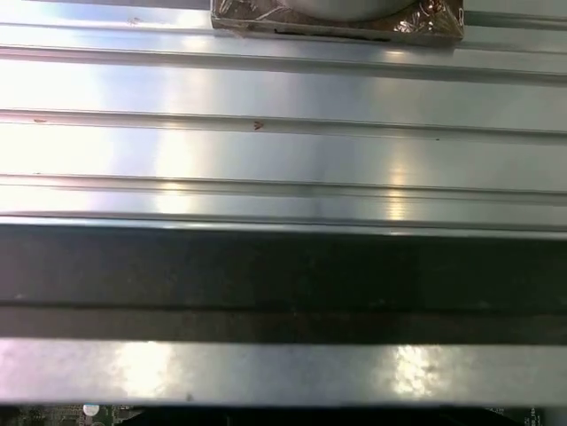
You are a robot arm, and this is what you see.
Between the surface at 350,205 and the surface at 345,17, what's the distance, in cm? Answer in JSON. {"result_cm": 11.3}
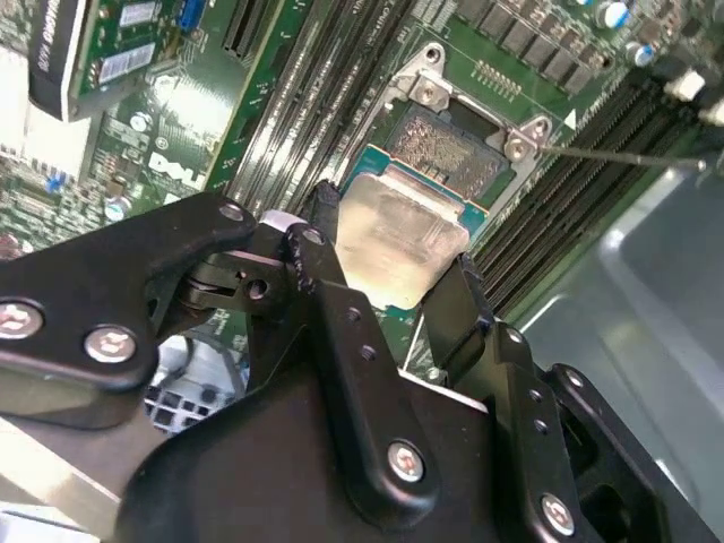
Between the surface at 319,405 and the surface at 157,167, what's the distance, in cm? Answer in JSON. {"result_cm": 16.8}
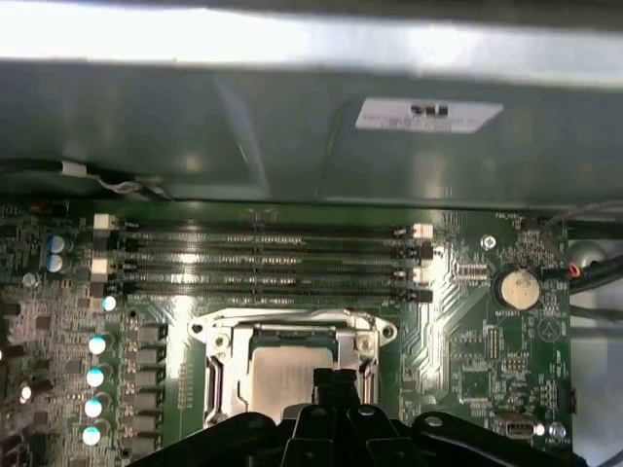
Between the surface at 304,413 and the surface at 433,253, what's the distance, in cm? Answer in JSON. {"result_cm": 11.6}
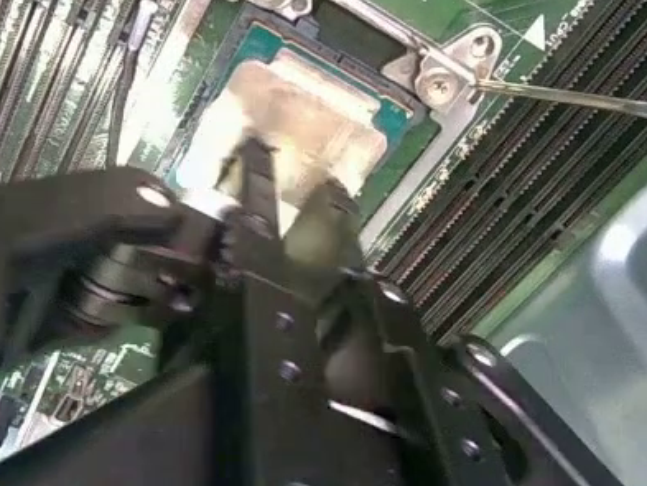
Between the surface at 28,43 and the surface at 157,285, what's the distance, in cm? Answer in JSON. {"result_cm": 8.2}
